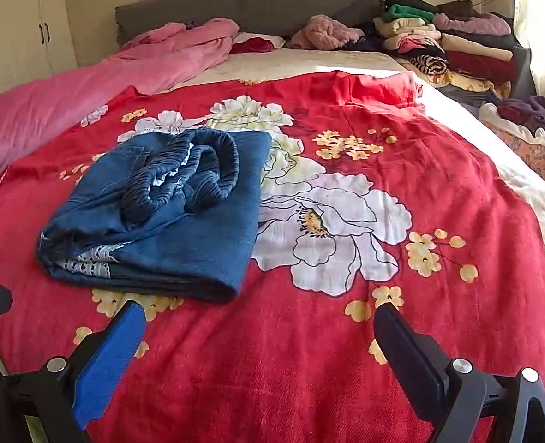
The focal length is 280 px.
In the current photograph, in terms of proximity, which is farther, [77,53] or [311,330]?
[77,53]

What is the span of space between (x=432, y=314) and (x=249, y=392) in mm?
122

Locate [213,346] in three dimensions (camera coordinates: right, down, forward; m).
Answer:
(-0.035, 0.075, 0.155)

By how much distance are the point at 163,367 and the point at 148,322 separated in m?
0.04

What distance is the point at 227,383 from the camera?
13.6 cm

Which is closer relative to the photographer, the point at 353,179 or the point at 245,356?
the point at 245,356

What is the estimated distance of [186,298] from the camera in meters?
0.18

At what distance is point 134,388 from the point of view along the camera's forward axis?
0.14 meters

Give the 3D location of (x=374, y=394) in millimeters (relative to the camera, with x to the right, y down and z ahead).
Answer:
(57, 94, 127)

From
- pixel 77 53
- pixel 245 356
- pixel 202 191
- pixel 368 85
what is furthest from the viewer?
pixel 77 53

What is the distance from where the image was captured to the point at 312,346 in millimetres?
150

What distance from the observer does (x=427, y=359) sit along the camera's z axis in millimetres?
69

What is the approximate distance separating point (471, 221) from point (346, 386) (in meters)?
0.19

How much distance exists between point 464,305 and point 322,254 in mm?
111

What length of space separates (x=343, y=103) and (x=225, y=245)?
16.39 inches

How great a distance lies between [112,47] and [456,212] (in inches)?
116.72

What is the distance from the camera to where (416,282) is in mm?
177

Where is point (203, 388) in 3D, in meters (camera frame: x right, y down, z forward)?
(-0.038, 0.094, 0.136)

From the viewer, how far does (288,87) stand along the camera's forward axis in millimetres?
494

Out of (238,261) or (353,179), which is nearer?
(238,261)

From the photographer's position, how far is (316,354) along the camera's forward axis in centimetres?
14.7

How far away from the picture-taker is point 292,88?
495mm

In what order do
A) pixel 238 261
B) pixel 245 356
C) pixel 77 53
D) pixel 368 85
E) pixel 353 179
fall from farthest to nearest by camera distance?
pixel 77 53 → pixel 368 85 → pixel 353 179 → pixel 238 261 → pixel 245 356
